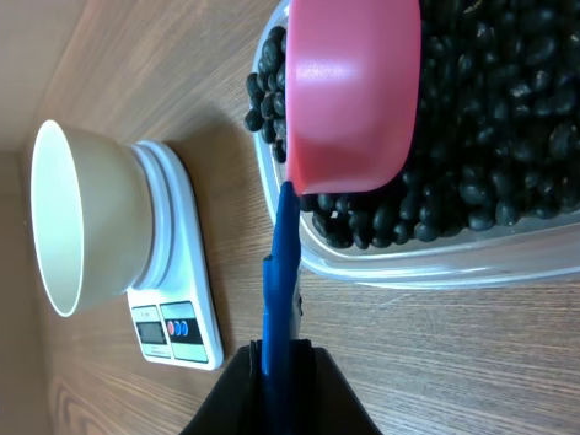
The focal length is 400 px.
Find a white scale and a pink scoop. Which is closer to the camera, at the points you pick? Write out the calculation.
White scale: pixel (170, 300), depth ~ 36.4 cm
Pink scoop: pixel (353, 43), depth ~ 10.8 cm
Depths: 10.8 < 36.4
Closer: pink scoop
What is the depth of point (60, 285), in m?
0.38
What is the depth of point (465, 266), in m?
0.12
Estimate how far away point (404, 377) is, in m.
0.21
